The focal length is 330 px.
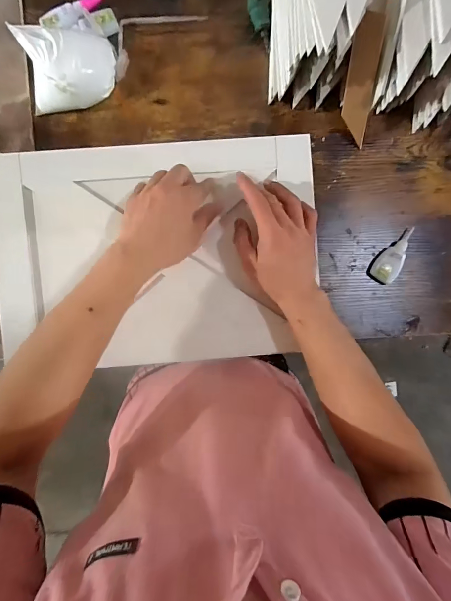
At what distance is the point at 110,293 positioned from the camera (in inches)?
12.71

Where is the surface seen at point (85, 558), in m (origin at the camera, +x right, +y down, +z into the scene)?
(-0.093, 0.172, 0.220)

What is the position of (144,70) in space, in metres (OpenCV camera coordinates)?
(-0.129, -0.367, 0.529)

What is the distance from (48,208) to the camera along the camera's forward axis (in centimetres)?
43.5

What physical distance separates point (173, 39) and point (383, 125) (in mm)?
364

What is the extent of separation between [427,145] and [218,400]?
525mm

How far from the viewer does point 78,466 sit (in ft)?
2.119

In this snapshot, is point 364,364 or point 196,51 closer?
point 364,364

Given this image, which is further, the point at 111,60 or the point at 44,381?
the point at 111,60

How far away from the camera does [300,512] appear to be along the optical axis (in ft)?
0.814

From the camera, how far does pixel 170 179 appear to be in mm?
381

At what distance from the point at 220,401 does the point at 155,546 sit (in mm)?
170

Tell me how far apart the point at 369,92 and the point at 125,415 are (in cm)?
59.5

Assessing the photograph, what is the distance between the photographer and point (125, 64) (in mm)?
525

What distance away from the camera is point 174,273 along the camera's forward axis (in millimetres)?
437

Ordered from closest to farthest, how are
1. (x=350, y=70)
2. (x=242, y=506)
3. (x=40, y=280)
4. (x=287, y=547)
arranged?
(x=287, y=547) → (x=242, y=506) → (x=40, y=280) → (x=350, y=70)

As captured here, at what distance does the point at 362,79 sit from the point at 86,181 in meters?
0.423

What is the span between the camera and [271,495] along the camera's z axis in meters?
0.257

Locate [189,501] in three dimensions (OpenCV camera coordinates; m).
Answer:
(-0.027, 0.151, 0.249)

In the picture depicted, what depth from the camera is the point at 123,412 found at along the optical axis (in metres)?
0.487

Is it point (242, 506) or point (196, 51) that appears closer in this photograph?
point (242, 506)

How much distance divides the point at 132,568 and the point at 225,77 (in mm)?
627

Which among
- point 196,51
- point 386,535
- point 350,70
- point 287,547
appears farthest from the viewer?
point 196,51
